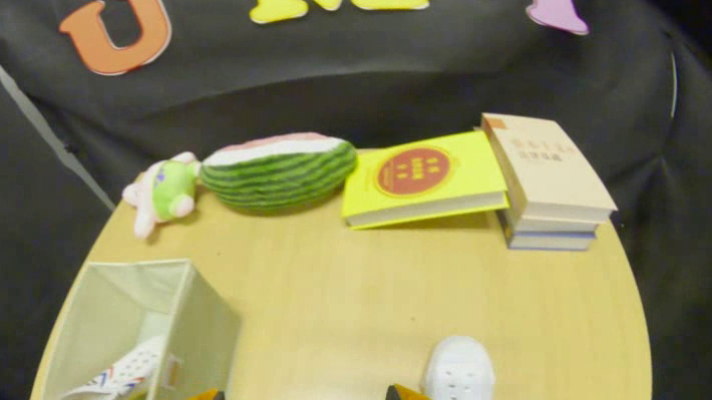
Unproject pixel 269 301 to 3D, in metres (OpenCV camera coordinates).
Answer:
(-0.130, 0.173, 0.451)

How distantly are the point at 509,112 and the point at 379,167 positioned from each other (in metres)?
0.417

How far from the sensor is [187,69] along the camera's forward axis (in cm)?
62.6

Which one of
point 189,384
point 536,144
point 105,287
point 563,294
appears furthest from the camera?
point 536,144

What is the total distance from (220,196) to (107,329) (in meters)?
0.346

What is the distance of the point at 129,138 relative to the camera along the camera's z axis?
0.738 m

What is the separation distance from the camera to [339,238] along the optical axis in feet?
1.803

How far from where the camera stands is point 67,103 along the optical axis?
604 mm

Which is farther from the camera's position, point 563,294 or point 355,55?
point 355,55

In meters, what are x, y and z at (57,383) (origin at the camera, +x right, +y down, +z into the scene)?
(-0.383, 0.246, 0.207)

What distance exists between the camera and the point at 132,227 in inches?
25.12

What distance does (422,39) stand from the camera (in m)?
0.605

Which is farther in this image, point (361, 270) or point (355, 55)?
point (355, 55)

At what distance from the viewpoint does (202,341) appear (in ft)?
1.015

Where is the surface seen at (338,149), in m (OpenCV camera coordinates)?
(-0.028, -0.102, 0.565)

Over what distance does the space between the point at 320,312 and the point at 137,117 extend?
740 mm

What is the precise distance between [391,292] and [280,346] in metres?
0.184

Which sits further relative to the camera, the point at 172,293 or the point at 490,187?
the point at 490,187

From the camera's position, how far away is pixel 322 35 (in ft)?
1.977

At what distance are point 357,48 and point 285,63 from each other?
0.159m

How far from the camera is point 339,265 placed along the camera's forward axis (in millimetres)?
501

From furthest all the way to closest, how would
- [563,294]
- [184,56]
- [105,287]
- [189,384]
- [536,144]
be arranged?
1. [184,56]
2. [536,144]
3. [563,294]
4. [105,287]
5. [189,384]

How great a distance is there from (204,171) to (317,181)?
223mm
